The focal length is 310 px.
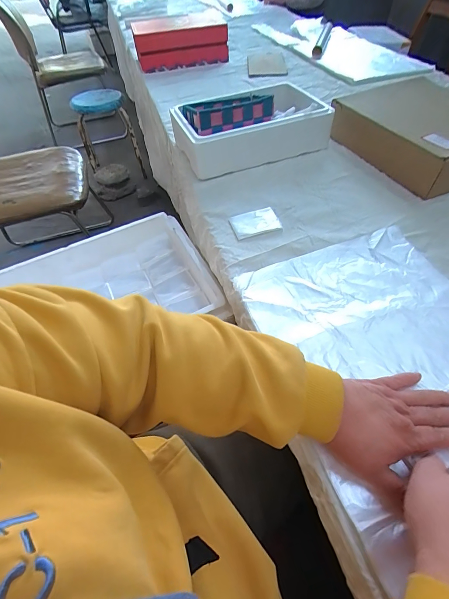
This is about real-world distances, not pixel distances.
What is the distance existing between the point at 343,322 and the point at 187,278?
341 mm

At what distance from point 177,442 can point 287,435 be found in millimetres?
144

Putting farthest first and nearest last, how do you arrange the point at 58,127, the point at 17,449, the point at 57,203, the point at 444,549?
1. the point at 58,127
2. the point at 57,203
3. the point at 444,549
4. the point at 17,449

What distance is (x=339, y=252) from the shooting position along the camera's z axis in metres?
0.503

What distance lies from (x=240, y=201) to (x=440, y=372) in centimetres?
43.4

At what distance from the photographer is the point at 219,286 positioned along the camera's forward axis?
577 mm

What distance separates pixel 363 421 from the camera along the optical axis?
0.305 metres

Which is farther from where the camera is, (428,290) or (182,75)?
(182,75)

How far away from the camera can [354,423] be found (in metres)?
0.302

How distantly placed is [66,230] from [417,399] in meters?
1.524

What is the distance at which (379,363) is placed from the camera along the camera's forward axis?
1.284 ft

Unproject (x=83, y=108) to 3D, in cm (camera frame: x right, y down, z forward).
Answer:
(-66.4, -89.8, 144.6)

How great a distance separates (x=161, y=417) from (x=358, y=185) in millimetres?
575

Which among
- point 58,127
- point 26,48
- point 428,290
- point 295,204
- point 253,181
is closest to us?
point 428,290

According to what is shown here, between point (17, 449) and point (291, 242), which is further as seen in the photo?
point (291, 242)

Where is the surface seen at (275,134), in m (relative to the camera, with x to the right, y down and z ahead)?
(0.108, -0.348, 0.650)

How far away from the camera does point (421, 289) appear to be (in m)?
0.451

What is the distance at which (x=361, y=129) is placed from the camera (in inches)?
25.26

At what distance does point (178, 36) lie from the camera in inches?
43.01

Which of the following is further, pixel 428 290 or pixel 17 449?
pixel 428 290

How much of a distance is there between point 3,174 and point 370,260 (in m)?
1.214

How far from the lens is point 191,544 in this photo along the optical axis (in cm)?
27.0

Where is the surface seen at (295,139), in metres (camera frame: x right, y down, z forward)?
(0.155, -0.348, 0.668)
